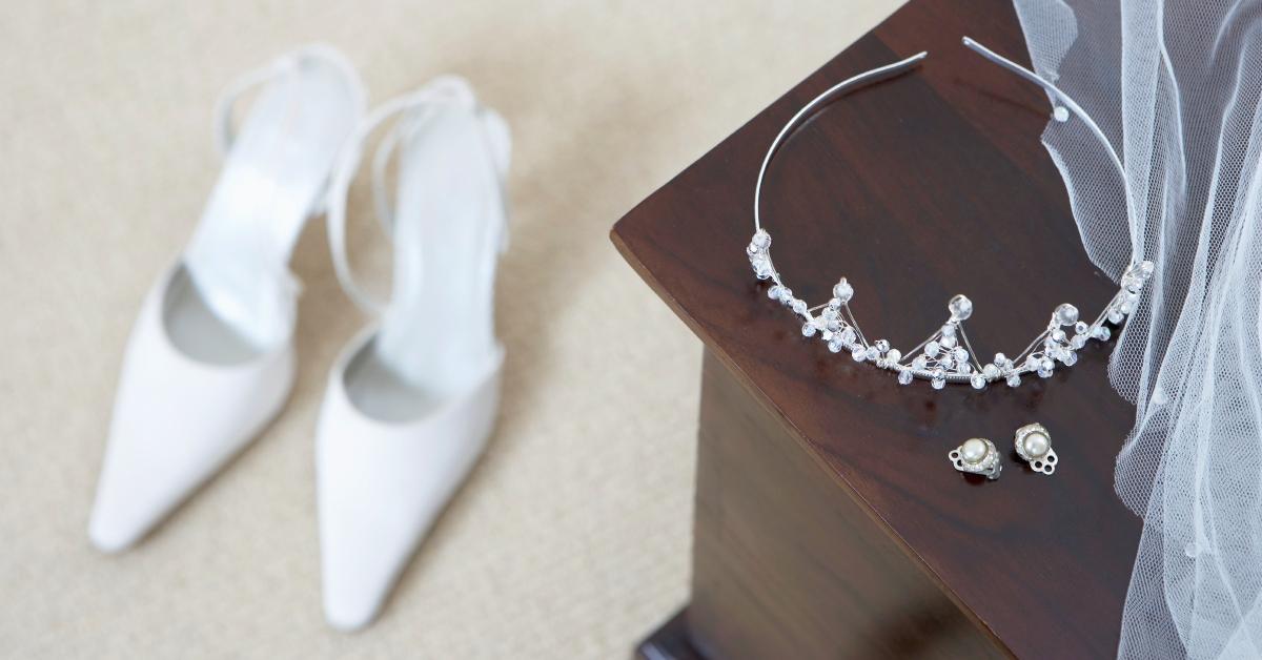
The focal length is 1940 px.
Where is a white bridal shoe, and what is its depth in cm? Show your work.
Location: (414, 346)
Opposite edges: (361, 626), (460, 81)
Size in pixels = sqrt((460 - 361)**2 + (626 - 81)**2) = 554 px
Physical size ~ 23.0 cm
Distance = focal length * physical size / size in pixels = 1940 * 23.0 / 554 = 80.5 cm
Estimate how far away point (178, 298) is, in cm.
81.6
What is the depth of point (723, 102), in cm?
90.8
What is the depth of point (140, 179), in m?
0.89
